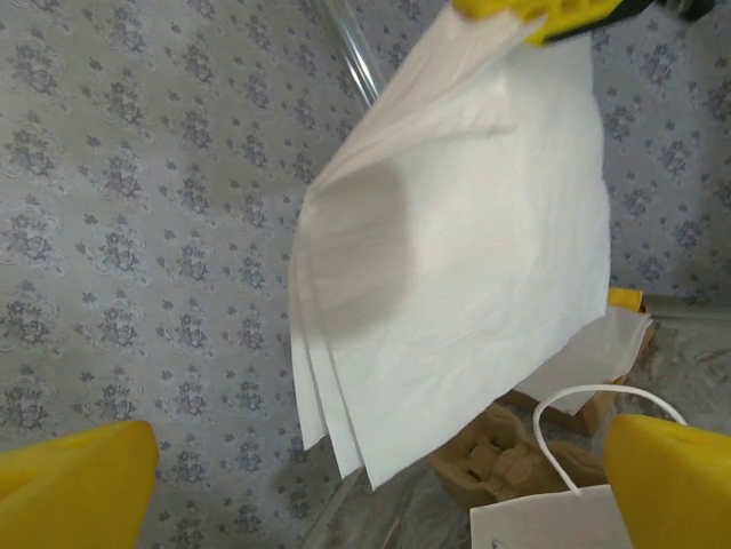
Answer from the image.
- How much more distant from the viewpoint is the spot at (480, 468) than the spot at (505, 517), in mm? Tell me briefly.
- Roughly 212 millimetres farther from the camera.
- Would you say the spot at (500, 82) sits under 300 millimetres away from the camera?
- Yep
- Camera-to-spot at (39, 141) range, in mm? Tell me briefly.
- Approximately 462 millimetres.
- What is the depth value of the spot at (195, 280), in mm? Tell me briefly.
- Roughly 580 millimetres.
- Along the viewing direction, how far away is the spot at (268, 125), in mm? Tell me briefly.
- Looks like 658 millimetres.
